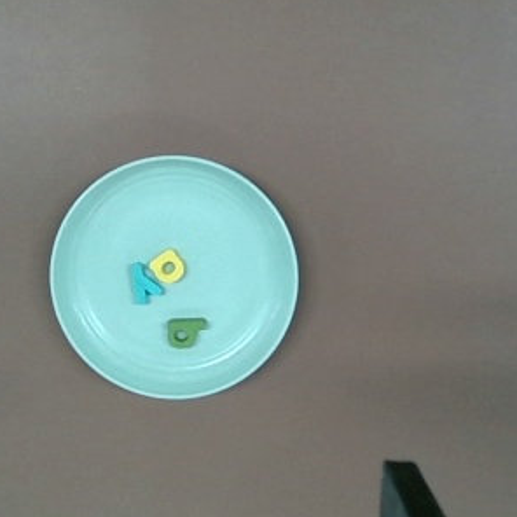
The blue plate width? Use mm. -> 198 mm
